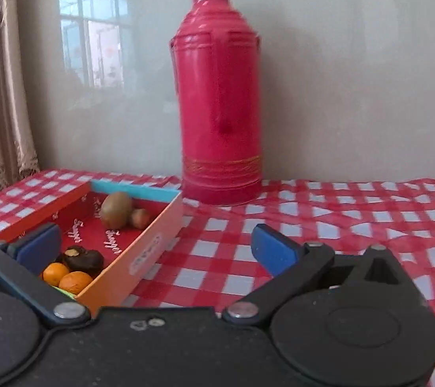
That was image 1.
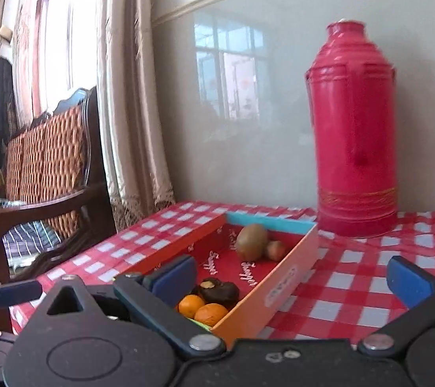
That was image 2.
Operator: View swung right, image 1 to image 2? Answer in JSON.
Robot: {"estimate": "no"}
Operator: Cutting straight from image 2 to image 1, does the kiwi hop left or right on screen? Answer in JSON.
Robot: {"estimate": "left"}
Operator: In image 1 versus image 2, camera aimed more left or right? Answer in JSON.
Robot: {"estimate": "right"}
